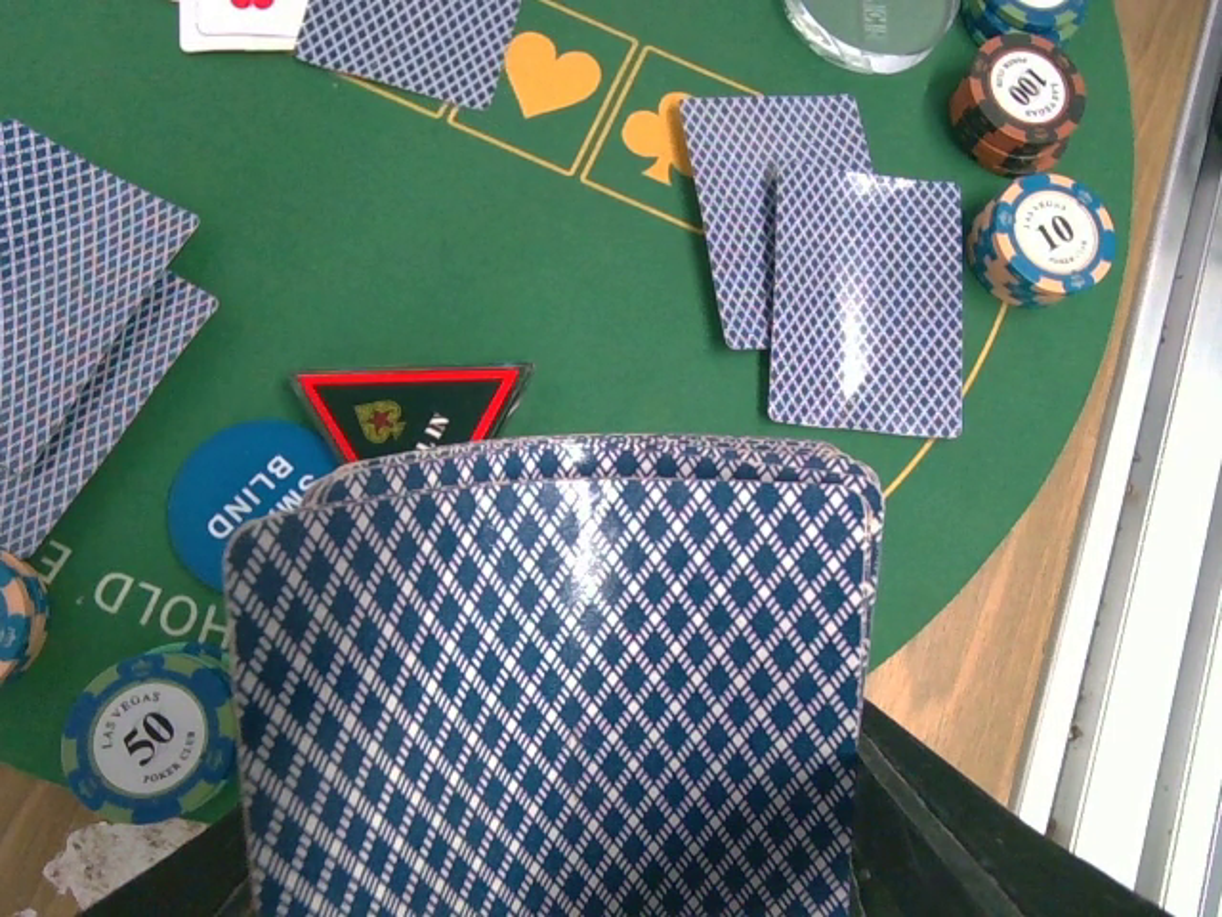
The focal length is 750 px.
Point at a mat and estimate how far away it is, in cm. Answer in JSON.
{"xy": [573, 287], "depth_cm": 22.7}
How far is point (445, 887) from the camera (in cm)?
6.5
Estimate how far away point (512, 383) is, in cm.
21.0
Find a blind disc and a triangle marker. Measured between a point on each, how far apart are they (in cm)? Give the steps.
Blind disc: at (230, 507), depth: about 20.1 cm
Triangle marker: at (411, 405), depth: about 20.5 cm
Offset across the image: about 5.6 cm
Depth offset = 20.5 - 20.1 = 0.4 cm
Distance = sqrt(offset across the image^2 + depth offset^2) = sqrt(5.6^2 + 0.4^2) = 5.6 cm
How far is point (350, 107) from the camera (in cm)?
23.0
